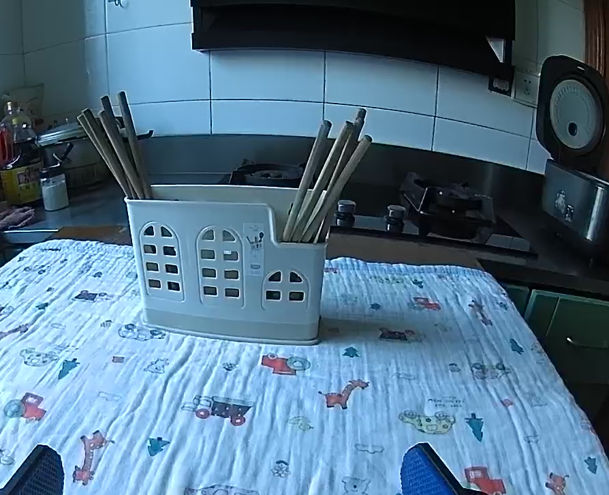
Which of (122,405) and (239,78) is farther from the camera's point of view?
(239,78)

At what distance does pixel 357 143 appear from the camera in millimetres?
302

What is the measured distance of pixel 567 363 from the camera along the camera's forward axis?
0.79m

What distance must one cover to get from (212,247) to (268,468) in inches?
7.98

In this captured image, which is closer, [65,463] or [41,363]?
[65,463]

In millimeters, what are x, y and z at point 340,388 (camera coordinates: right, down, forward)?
(33, 119, 347)

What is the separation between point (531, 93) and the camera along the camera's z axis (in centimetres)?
111.2

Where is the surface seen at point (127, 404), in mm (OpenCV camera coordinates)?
(-144, 127, 306)

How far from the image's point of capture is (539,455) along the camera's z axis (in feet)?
0.93

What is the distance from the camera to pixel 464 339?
1.472 ft

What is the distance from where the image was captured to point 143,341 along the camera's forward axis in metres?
0.40

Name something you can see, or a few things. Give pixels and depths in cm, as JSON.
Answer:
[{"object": "white cloth", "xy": [230, 447], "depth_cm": 27.5}, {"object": "stove", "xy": [427, 207], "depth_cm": 94.9}, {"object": "white plastic utensil holder", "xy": [226, 270], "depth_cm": 38.7}]

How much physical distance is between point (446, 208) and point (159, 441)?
0.85 meters

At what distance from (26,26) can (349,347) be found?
1443mm

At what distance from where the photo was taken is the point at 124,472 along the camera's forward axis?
0.24 metres

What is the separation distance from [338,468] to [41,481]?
239 millimetres

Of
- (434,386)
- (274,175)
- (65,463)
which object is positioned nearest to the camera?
(65,463)

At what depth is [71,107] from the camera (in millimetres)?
1175
